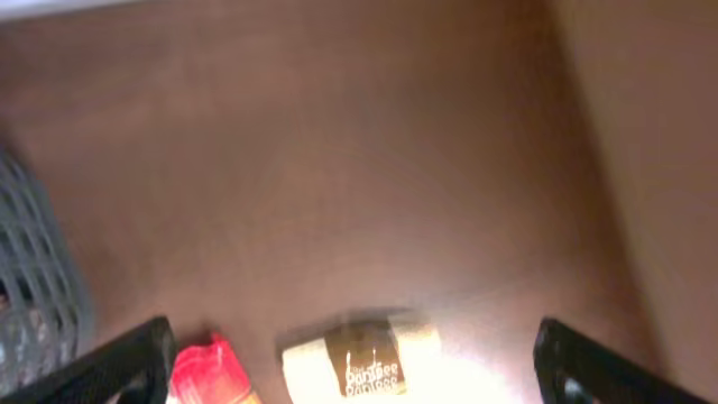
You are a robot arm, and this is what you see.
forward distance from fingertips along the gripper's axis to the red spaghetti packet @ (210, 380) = 16.5 centimetres
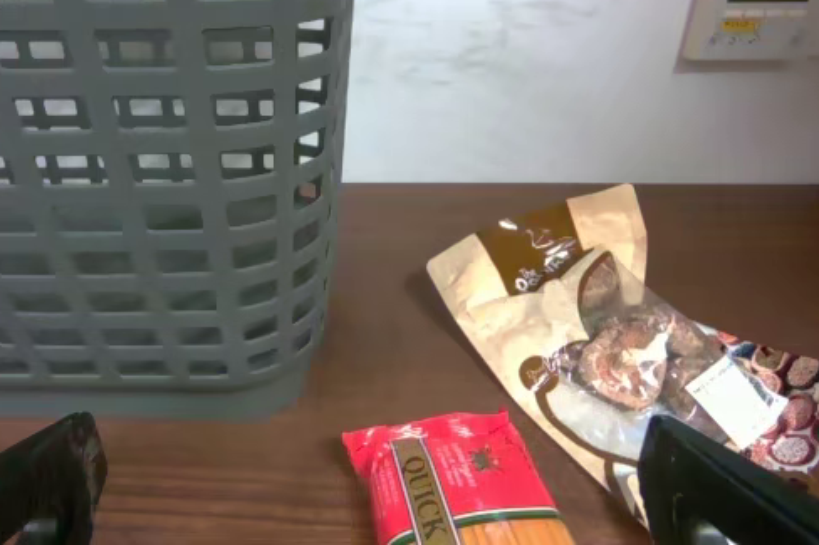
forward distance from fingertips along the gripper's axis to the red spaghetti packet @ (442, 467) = 11.6 centimetres
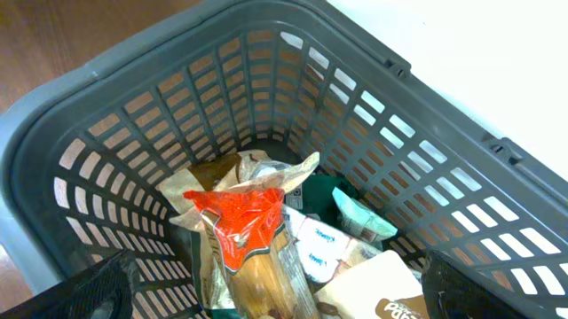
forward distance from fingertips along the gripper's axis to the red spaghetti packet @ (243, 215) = 12.0 centimetres
